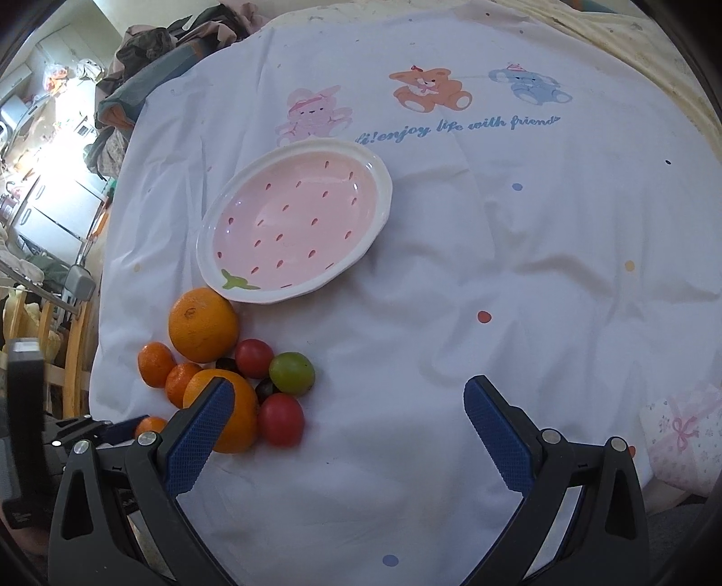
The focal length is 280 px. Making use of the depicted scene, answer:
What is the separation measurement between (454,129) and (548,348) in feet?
0.78

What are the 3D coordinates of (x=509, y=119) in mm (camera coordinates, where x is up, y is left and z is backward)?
(209, -184, -232)

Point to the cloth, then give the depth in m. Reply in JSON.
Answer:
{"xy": [429, 88], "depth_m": 0.283}

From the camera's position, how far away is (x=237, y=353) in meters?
0.20

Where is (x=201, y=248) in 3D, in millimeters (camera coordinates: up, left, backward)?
(52, 149, -249)

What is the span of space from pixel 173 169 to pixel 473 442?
0.51 m

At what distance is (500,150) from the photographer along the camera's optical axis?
0.22 m

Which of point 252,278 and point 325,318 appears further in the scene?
point 252,278

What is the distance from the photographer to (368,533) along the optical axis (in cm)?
12.8

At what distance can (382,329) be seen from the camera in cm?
19.3

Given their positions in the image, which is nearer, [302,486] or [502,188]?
[302,486]

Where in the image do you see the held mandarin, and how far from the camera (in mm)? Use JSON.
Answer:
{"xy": [151, 425], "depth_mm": 175}

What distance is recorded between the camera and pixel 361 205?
0.809ft

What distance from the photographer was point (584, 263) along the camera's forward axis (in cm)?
16.2

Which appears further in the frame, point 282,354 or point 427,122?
point 427,122

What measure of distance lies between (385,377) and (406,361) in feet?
0.06

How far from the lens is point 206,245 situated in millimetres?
253

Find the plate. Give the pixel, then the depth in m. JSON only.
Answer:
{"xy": [384, 180], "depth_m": 0.227}

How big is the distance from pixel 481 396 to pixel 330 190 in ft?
0.79

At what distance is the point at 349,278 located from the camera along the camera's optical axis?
216 mm
